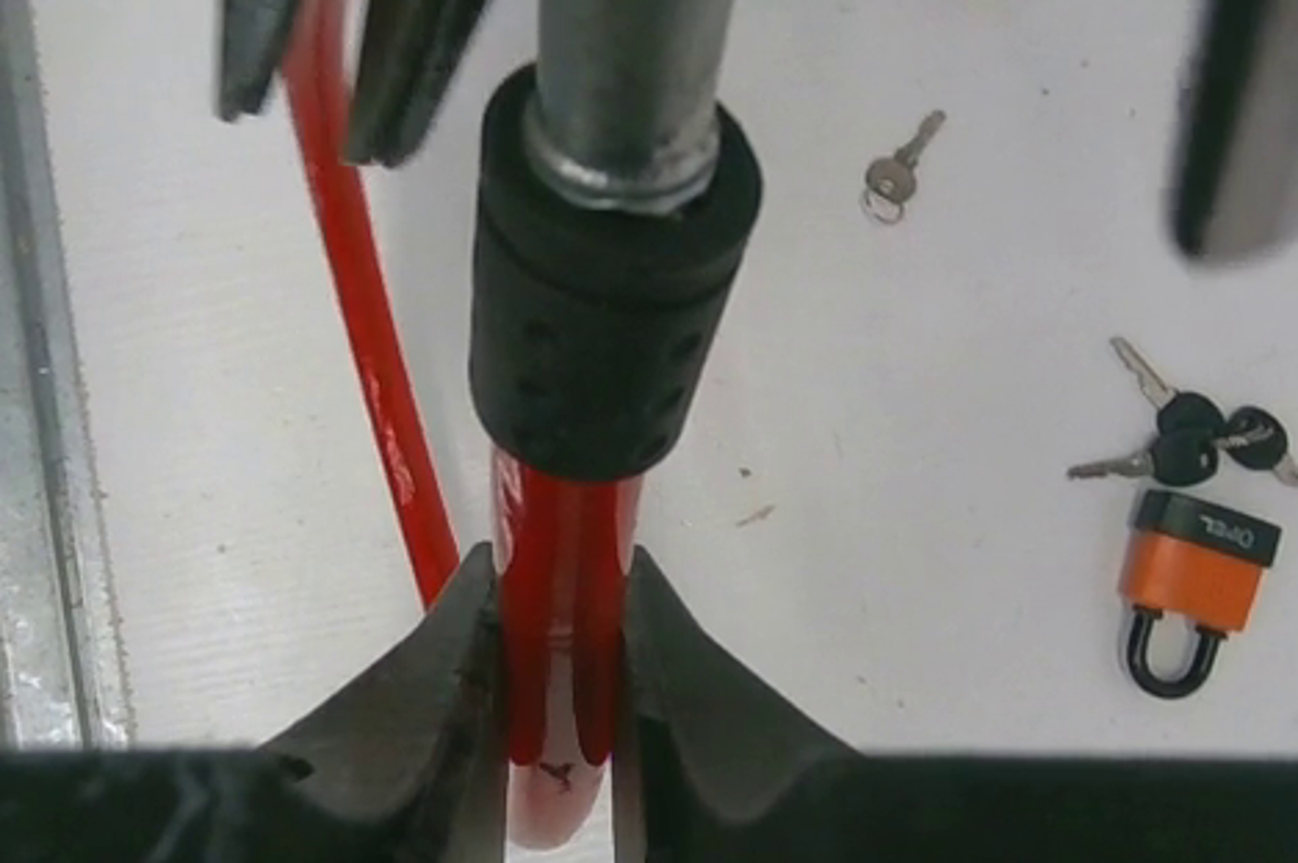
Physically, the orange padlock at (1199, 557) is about 7 cm in length.
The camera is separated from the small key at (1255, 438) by 39 cm.
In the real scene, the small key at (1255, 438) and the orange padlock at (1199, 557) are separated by 5 cm, point to point.
